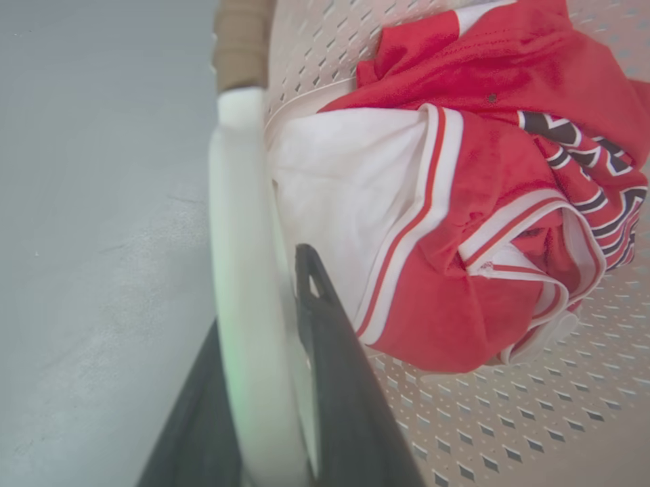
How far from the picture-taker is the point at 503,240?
0.648 ft

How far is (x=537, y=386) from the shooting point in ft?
0.654

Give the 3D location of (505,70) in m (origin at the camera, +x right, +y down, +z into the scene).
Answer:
(0.101, -0.097, 0.187)

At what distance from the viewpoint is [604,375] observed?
0.199m

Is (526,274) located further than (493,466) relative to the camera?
Yes

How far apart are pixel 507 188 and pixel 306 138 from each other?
119 millimetres

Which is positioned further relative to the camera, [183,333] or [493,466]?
[183,333]

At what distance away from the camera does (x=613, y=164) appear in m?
0.205

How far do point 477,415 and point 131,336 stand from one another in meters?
0.218

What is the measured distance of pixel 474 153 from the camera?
0.177m

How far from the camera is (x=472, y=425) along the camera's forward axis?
0.180 m

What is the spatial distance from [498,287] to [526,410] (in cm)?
6.8

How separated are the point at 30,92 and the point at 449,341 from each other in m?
0.303

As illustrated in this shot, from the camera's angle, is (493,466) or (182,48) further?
(182,48)

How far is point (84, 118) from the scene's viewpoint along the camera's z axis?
0.652ft

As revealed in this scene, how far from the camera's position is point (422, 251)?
0.186 meters

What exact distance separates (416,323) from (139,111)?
0.732 ft

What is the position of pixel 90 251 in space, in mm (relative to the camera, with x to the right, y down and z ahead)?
(-159, 5, 209)

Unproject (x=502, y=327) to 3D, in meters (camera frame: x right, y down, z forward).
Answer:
(0.103, 0.049, 0.202)

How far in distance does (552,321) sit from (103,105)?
32.6cm

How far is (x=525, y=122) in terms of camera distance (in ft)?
0.624
